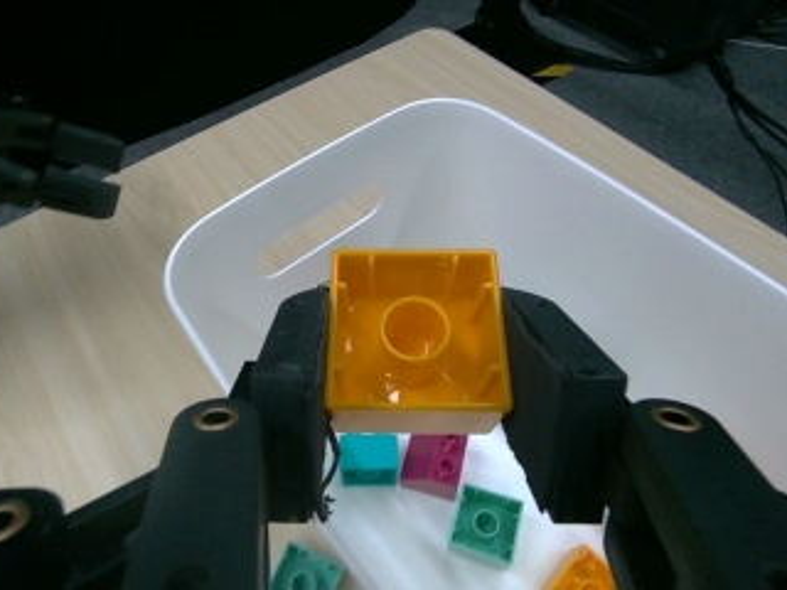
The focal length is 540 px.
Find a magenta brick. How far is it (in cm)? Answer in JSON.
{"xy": [434, 460], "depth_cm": 28.1}
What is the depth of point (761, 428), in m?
0.23
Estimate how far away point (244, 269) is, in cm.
26.6
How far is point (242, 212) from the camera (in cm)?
24.3
